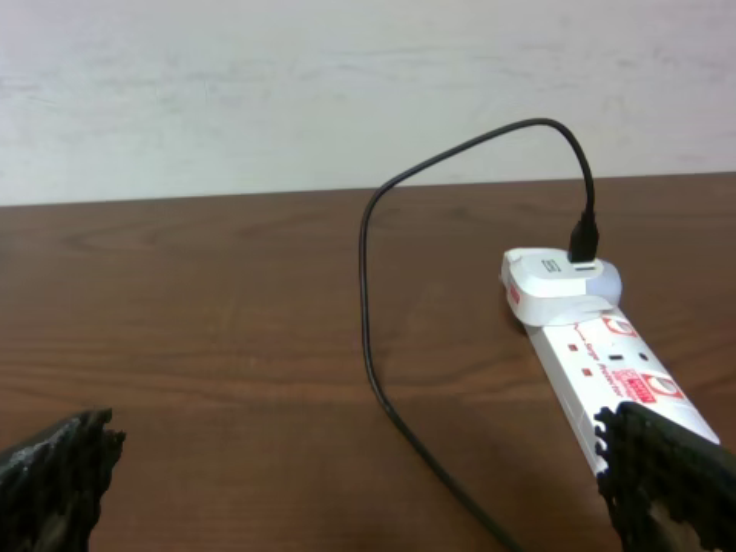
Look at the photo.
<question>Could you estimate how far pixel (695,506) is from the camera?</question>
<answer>7.0 cm</answer>
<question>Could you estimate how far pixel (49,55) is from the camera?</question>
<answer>52.4 cm</answer>
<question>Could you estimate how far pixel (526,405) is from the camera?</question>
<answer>31.6 cm</answer>
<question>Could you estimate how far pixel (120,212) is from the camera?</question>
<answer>59.6 cm</answer>
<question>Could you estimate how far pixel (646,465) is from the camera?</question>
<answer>8.0 cm</answer>
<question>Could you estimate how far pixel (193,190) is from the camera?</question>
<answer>61.3 cm</answer>
